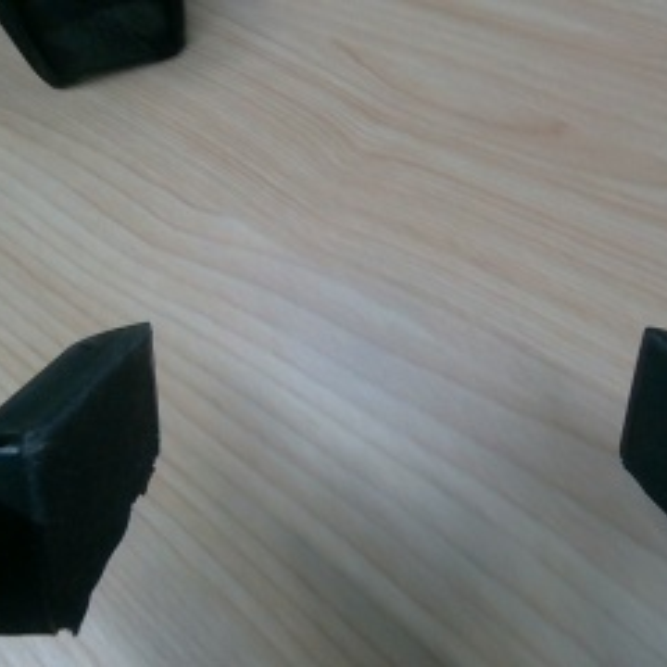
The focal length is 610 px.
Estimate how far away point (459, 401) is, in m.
0.145
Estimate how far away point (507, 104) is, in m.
0.208
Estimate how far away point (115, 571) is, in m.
0.129
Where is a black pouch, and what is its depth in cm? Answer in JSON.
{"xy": [90, 34], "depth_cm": 22.2}
